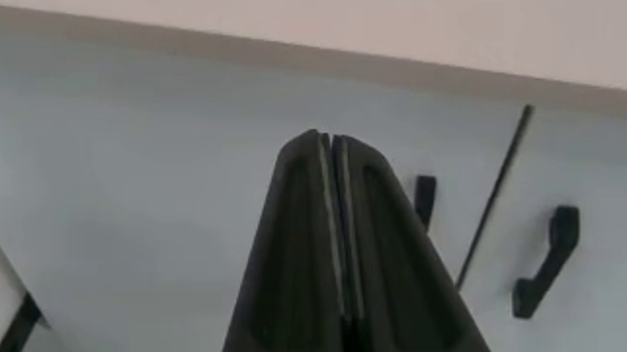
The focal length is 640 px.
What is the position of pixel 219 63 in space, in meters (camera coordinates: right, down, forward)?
(-0.051, -0.061, 0.345)

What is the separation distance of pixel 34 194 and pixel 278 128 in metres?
0.23

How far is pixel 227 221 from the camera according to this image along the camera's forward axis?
47.3 cm

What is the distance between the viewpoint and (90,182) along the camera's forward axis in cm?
46.3

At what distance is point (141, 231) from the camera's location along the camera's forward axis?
0.51m

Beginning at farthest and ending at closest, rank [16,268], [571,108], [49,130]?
[16,268]
[49,130]
[571,108]

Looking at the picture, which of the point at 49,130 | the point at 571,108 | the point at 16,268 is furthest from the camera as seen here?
the point at 16,268

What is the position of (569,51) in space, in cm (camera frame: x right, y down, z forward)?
(12.8, -6.2, 32.8)

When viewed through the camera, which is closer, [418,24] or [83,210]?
[418,24]

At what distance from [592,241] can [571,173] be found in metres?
0.07

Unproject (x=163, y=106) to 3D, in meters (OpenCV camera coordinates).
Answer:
(-0.090, -0.042, 0.382)

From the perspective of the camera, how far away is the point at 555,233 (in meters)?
0.39

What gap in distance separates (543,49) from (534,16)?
1.13 inches

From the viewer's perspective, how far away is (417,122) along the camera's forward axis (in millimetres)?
363

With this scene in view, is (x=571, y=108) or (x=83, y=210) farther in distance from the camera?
(x=83, y=210)

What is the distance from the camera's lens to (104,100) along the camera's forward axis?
1.266 ft

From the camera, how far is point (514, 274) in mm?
464

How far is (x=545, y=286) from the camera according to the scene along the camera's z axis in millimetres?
421

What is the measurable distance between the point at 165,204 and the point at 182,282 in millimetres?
120

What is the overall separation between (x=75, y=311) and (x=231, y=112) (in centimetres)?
39.3

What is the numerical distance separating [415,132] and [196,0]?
14.1 cm

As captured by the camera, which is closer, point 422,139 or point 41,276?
point 422,139

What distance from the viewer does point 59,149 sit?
0.44 metres
